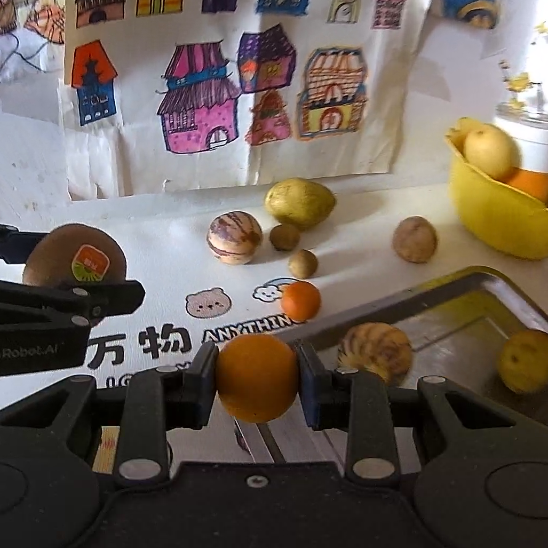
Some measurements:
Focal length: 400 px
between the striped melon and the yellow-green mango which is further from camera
The yellow-green mango.
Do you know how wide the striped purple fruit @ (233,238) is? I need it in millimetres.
49 mm.
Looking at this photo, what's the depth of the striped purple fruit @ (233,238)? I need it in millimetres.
349 mm.
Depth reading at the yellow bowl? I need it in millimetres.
352 mm.
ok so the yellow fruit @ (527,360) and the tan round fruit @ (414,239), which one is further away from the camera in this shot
The tan round fruit.
